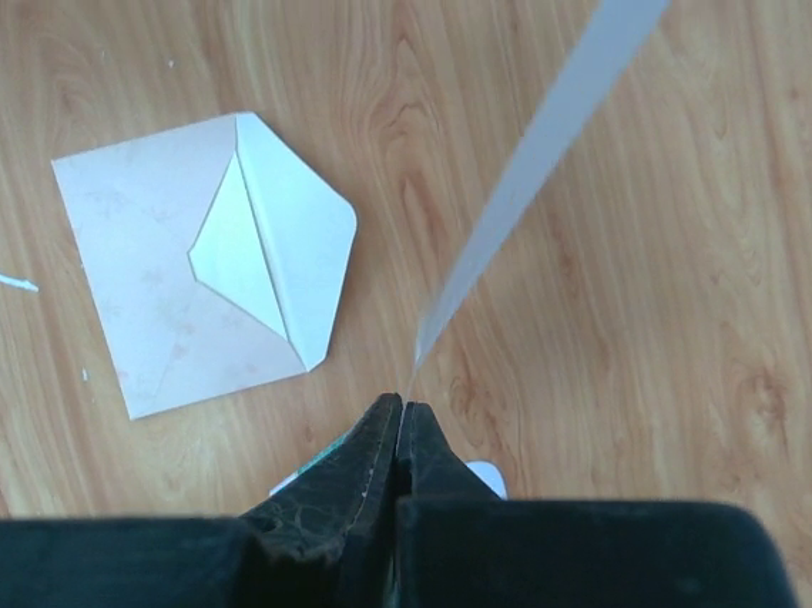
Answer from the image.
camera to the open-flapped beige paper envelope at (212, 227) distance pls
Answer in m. roughly 0.368 m
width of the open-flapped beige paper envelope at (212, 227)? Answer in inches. roughly 6.5 in
